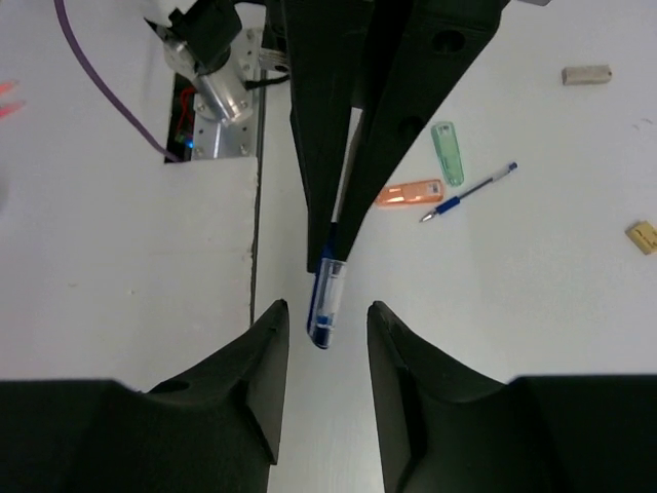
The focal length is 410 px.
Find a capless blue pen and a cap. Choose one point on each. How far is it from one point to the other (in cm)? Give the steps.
Capless blue pen: at (467, 193), depth ≈ 48.4 cm
Cap: at (326, 298), depth ≈ 16.3 cm
Gap across the image ≈ 18.4 cm
Depth gap = 48.4 - 16.3 = 32.1 cm
Distance = √(gap across the image² + depth gap²) = √(18.4² + 32.1²) = 37.0 cm
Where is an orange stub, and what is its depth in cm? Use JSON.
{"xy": [409, 193], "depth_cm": 48.3}
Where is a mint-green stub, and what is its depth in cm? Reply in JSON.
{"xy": [445, 152], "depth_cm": 49.3}
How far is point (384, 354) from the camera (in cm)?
10.4
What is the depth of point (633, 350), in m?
0.427
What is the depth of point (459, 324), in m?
0.452
